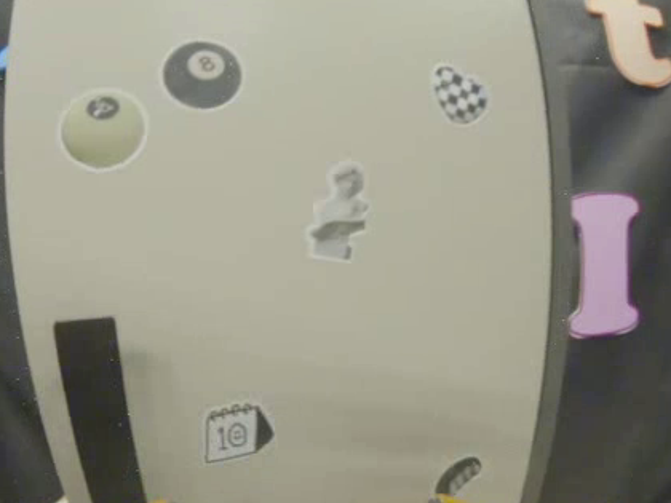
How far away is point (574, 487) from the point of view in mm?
873

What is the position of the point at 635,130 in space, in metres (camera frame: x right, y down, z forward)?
(0.560, -0.274, 0.816)

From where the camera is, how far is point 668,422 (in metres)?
0.837

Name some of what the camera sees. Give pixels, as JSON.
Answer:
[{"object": "dark vertical handle", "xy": [96, 414]}, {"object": "cabinet door", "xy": [275, 254]}]

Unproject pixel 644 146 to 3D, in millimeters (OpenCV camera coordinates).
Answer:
(577, -241, 814)

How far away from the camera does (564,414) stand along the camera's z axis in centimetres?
86.8

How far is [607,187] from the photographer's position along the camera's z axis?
32.78 inches

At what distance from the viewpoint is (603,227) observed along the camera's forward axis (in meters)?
0.838

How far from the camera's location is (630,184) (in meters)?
0.825

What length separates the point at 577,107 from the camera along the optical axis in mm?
835

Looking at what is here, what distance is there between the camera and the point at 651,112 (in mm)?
807
